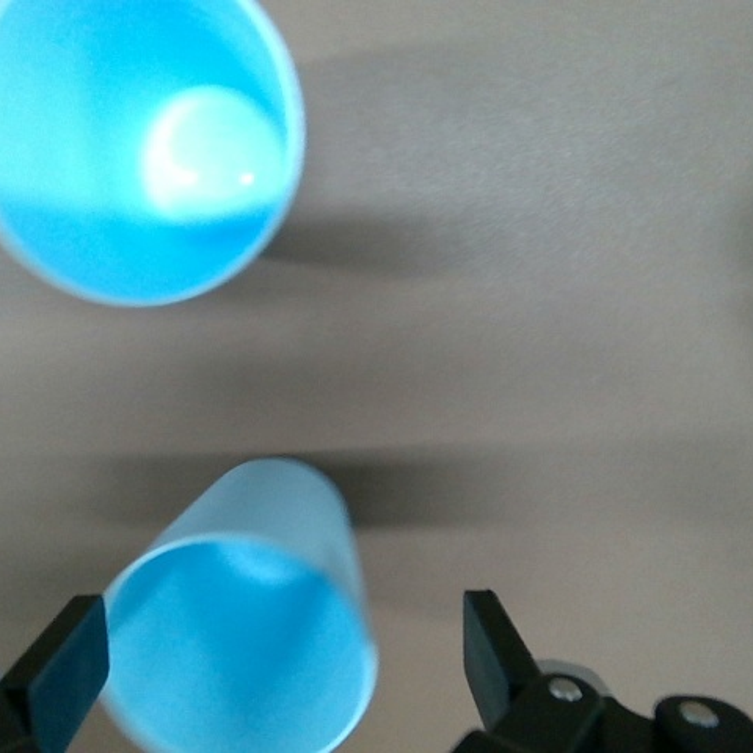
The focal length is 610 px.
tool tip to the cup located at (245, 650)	63 mm
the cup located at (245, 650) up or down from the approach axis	down
